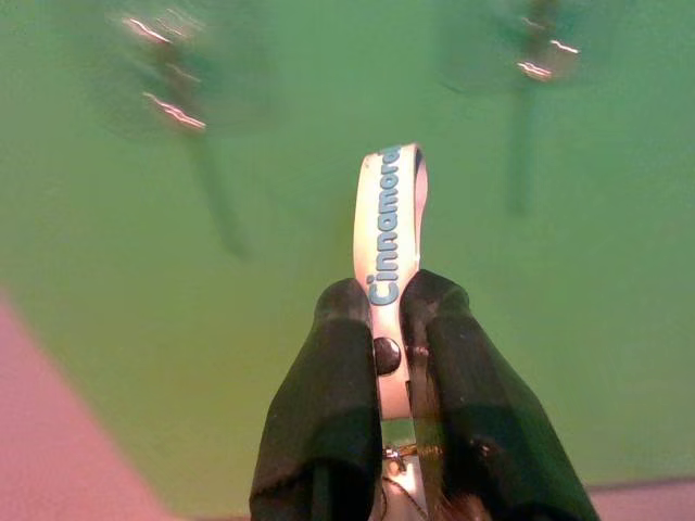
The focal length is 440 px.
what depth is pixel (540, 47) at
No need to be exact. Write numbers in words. eleven centimetres
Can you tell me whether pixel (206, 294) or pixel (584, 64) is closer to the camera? pixel (584, 64)
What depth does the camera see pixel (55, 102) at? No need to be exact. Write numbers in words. eleven centimetres
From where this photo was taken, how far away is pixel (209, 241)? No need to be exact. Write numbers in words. fourteen centimetres
